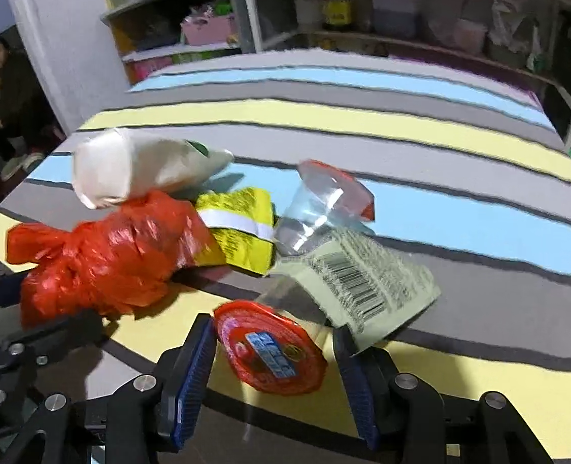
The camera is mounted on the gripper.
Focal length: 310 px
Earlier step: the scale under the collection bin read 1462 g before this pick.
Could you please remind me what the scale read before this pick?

The scale read 1462 g.

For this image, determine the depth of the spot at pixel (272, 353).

101 millimeters

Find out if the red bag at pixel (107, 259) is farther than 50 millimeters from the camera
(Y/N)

Y

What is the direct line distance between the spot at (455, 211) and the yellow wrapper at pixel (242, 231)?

127 millimeters

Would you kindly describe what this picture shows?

A black two-fingered gripper is reaching into a small pile of packets, wrappers and other items on a striped surface, with shelves behind it.

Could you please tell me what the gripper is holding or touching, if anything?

The gripper's fingers appear to be at either side of an item with a red, patterned end.

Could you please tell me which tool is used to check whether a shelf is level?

A spirit level.

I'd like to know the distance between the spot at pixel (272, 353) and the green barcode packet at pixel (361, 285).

41 millimeters

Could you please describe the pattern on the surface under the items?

It has wide stripes of grey, yellow and light blue separated by thin dark lines.

